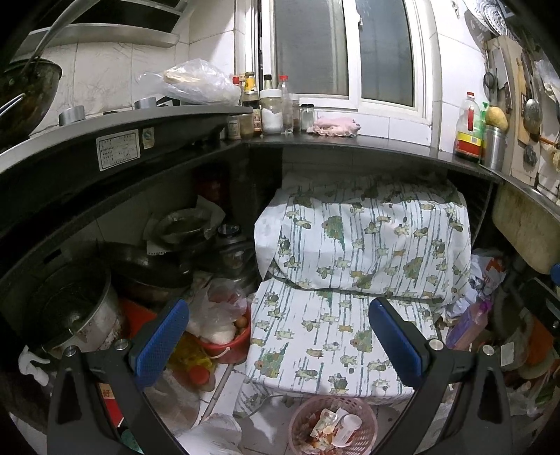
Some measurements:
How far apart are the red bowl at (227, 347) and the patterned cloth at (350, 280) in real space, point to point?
433 millimetres
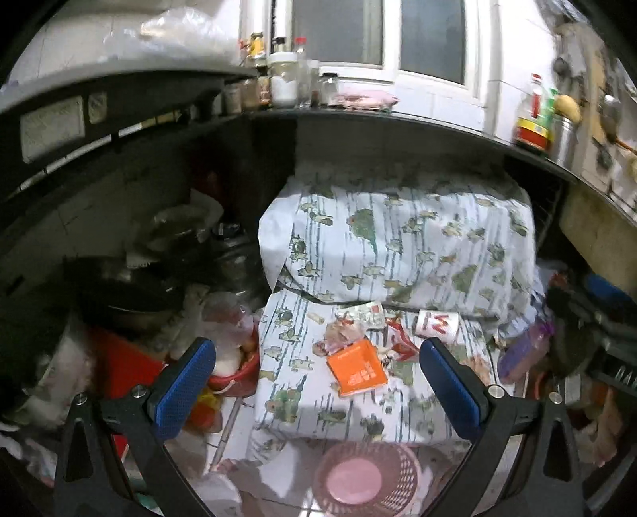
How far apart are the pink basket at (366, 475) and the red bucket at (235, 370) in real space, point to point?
438 millimetres
